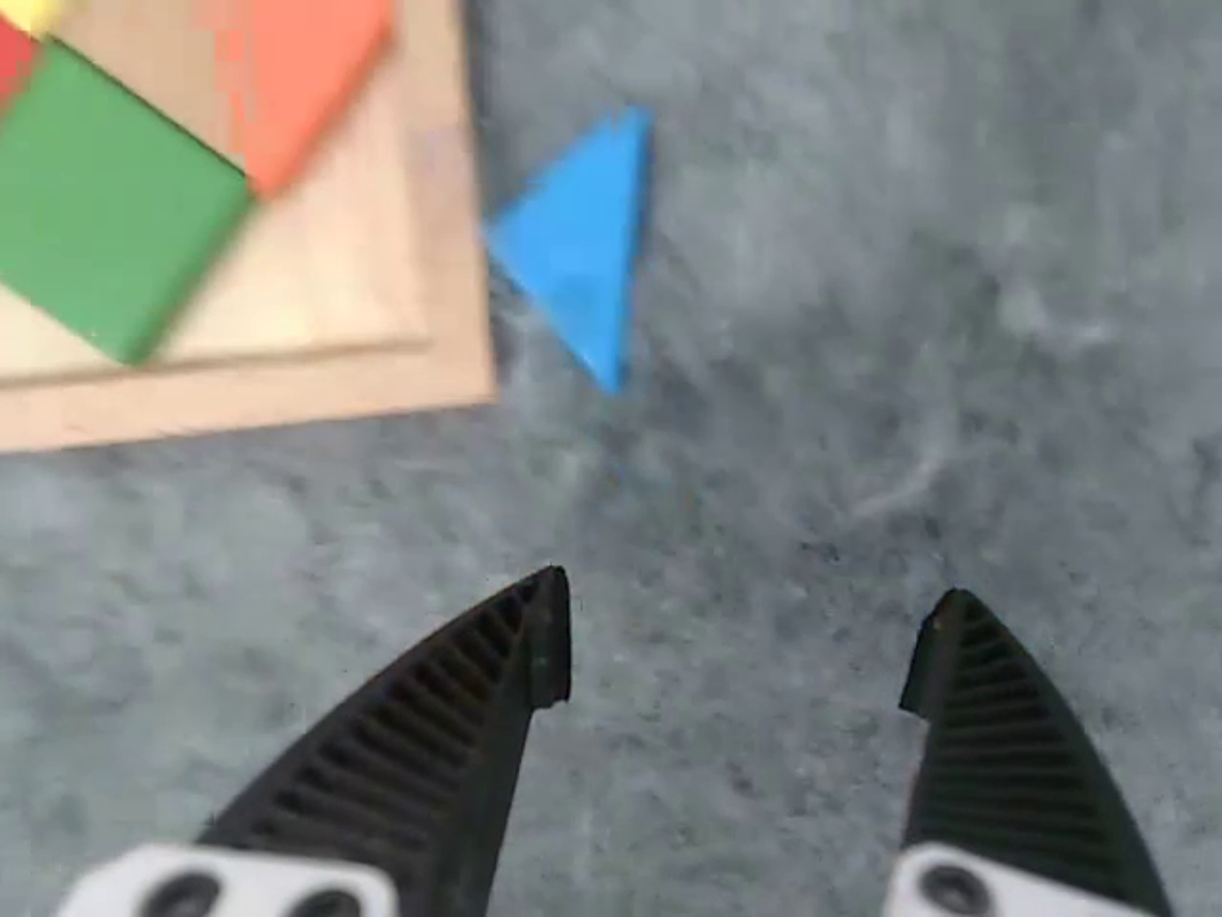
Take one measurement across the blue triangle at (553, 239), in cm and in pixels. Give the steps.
Physical size ~ 2.5 cm
Endpoints: (487, 230), (638, 251)
Apparent size = sqrt((638 - 487)**2 + (251 - 230)**2) = 152 px
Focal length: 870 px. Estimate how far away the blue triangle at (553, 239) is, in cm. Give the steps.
Distance from the camera = focal length * physical size / apparent size = 870 * 2.5 / 152 = 14.3 cm
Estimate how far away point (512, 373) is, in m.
0.151
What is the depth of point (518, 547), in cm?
15.5
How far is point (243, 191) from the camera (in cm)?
13.9
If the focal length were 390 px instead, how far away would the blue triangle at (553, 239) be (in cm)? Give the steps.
Distance from the camera = focal length * physical size / apparent size = 390 * 2.5 / 152 = 6.4 cm
